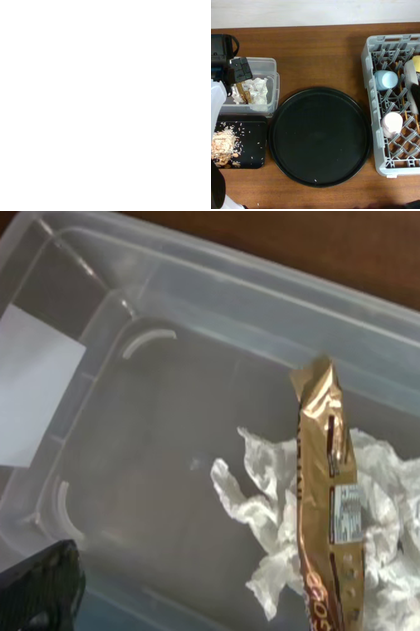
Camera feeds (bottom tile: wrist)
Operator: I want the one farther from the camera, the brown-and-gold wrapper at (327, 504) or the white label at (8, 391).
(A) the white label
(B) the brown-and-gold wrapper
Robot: (A) the white label
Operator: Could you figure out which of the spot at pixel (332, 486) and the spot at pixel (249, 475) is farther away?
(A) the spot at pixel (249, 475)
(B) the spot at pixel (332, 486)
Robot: (A) the spot at pixel (249, 475)
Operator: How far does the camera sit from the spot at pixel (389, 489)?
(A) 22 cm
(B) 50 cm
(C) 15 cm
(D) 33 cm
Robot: (A) 22 cm
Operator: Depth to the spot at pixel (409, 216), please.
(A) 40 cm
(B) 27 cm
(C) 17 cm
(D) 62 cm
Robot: (B) 27 cm
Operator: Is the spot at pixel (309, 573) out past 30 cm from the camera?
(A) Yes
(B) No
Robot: (B) No
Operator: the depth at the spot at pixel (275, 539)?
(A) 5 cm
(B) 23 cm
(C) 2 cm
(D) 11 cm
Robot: (B) 23 cm
